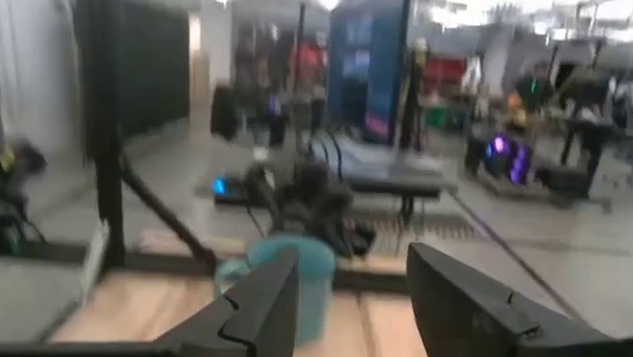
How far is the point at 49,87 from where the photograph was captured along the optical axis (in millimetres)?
3568

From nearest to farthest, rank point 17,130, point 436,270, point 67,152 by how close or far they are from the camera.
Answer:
point 436,270
point 17,130
point 67,152

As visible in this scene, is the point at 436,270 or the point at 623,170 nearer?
the point at 436,270

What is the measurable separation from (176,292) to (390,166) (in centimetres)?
75.7

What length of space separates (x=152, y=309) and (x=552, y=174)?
4.356 metres

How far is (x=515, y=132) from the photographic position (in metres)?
4.388

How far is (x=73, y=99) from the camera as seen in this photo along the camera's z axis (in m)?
3.815

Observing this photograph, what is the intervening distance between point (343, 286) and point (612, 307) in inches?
94.89

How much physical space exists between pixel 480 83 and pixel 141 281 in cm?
505.8

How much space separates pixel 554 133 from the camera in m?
4.229

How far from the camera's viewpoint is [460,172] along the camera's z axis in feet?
16.016

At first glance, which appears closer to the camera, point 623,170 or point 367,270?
point 367,270

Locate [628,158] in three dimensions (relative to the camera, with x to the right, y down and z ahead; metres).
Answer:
(3.628, -0.233, 4.576)

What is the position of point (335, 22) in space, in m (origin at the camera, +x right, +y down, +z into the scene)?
(0.068, -0.558, 1.433)

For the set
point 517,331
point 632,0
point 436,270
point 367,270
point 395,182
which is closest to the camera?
point 517,331

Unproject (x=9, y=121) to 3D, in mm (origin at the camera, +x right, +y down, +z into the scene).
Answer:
(-2581, -476, 3297)

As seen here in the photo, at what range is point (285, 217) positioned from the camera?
2.123ft

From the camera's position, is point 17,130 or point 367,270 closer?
point 367,270

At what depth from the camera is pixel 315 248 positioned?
47.9 cm

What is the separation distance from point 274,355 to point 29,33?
425.2 cm

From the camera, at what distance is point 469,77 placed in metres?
5.003

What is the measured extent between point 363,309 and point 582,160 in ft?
14.116

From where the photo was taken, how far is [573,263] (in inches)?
113.19
